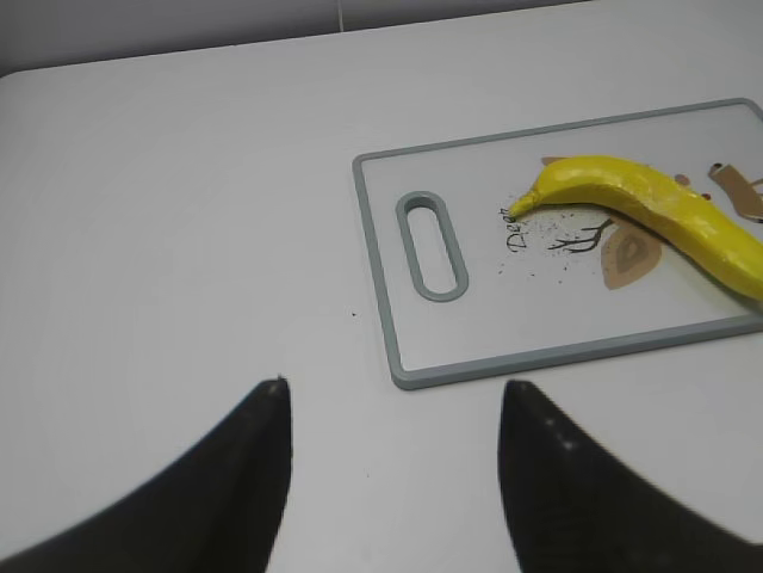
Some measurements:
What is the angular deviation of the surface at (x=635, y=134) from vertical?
88 deg
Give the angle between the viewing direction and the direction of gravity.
37 deg
